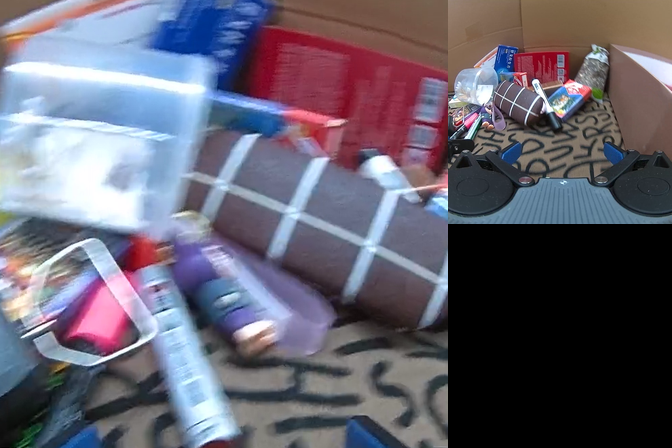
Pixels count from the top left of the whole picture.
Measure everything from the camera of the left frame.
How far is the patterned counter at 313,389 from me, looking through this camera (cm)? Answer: 20.4cm
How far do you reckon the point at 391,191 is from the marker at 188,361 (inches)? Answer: 5.3in
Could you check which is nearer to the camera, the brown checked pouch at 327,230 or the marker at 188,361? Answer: The marker
